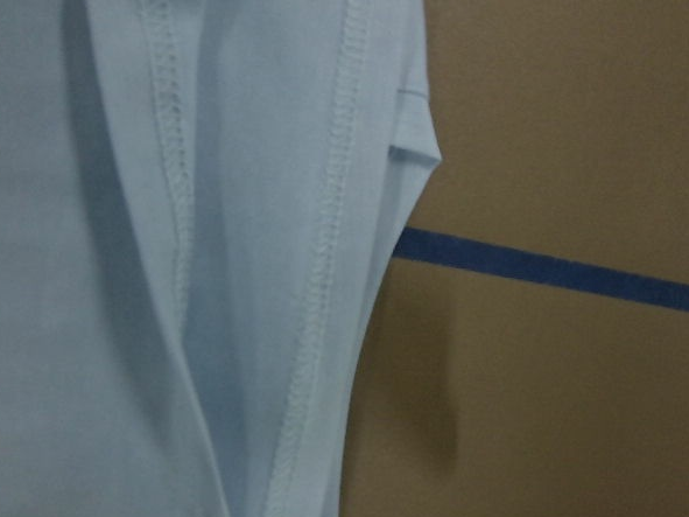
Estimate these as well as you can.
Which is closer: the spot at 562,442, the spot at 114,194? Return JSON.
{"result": "spot at 114,194"}
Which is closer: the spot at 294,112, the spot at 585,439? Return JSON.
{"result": "spot at 294,112"}
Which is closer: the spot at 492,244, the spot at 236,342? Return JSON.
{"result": "spot at 236,342"}
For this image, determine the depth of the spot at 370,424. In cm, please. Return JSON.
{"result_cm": 16.1}
